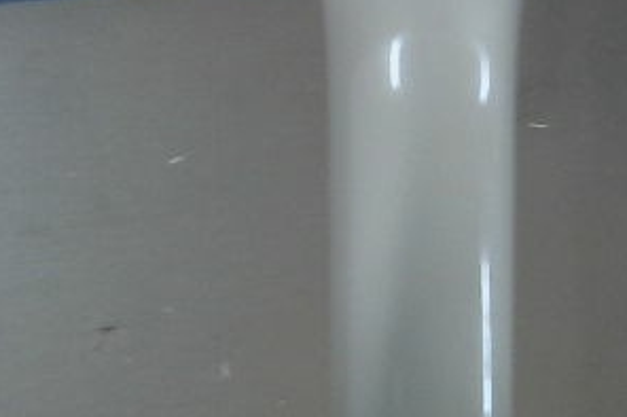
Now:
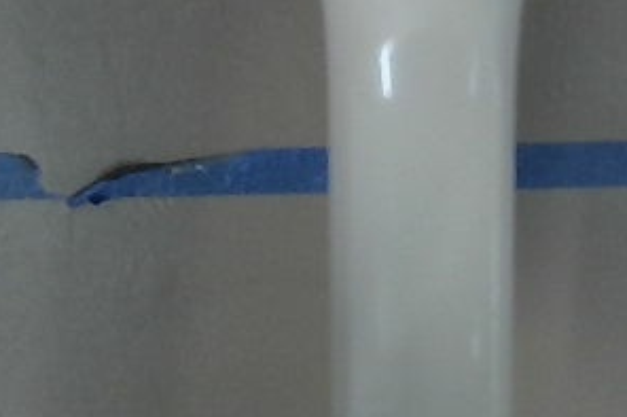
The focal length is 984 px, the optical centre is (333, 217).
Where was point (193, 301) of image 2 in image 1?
out of view
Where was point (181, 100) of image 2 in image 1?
out of view
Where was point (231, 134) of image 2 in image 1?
out of view
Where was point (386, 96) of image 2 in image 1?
moved
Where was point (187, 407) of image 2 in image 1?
out of view
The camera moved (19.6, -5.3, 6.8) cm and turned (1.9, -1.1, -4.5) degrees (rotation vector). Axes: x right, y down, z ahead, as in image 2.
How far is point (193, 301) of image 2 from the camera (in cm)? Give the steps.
Match in image 1: out of view, so can't triangulate
Depth ≈ 20.4 cm
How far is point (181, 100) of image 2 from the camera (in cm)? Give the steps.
Match in image 1: out of view, so can't triangulate
Depth ≈ 18.4 cm
